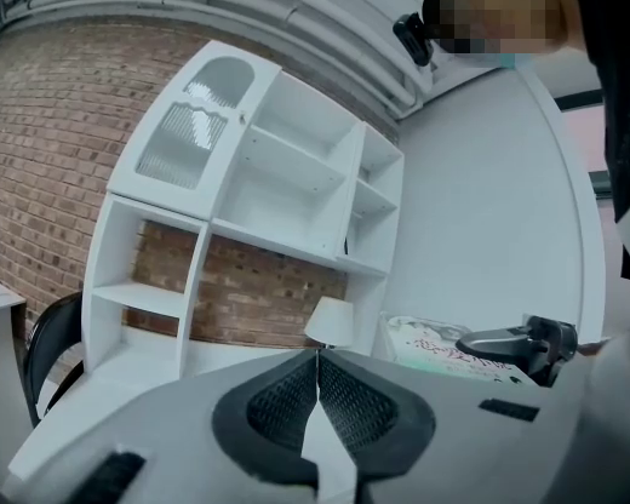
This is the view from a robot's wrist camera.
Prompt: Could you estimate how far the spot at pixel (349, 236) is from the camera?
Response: The spot at pixel (349, 236) appears at a camera distance of 95.6 centimeters.

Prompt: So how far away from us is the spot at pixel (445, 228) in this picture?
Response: The spot at pixel (445, 228) appears at a camera distance of 88.5 centimeters.

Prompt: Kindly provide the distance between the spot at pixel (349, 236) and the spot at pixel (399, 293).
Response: The estimated distance from the spot at pixel (399, 293) to the spot at pixel (349, 236) is 46.7 centimeters.

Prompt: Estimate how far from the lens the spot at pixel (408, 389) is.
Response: The spot at pixel (408, 389) lies at roughly 5.9 centimeters from the camera.

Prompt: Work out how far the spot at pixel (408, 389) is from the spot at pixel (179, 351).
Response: A straight line from the spot at pixel (408, 389) to the spot at pixel (179, 351) would be 54.3 centimeters long.

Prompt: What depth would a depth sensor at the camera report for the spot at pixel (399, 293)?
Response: The camera sees the spot at pixel (399, 293) at a depth of 102.3 centimeters.

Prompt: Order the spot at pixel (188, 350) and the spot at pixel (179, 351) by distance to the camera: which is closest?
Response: Of the spot at pixel (188, 350) and the spot at pixel (179, 351), the camera is closer to the spot at pixel (179, 351).

